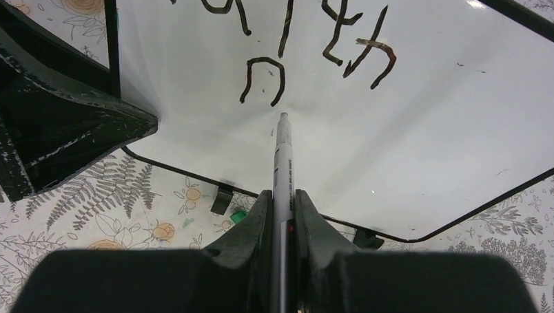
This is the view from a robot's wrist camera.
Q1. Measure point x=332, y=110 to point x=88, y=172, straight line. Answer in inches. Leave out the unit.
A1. 9

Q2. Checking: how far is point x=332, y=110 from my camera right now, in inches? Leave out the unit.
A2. 7

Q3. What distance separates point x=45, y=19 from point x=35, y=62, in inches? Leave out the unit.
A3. 7

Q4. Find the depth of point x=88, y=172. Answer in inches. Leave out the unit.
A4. 10

